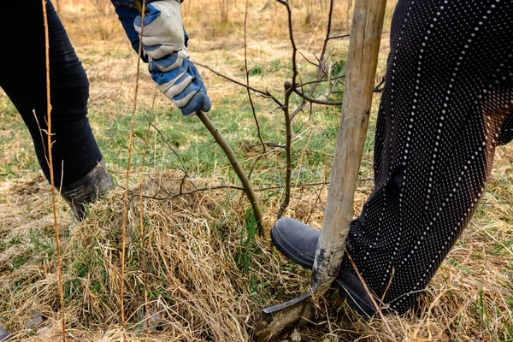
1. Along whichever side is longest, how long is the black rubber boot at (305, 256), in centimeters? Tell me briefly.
Somewhere around 26 cm.
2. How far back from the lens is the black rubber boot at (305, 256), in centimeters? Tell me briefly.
Roughly 132 cm.
